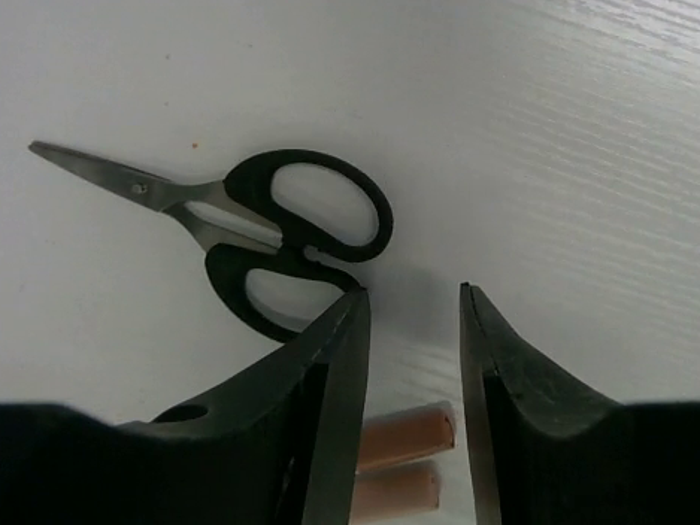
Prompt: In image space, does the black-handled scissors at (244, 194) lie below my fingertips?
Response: No

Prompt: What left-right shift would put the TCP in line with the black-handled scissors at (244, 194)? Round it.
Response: Left 5 cm

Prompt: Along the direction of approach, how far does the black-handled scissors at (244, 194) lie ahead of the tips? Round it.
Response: ~4 cm

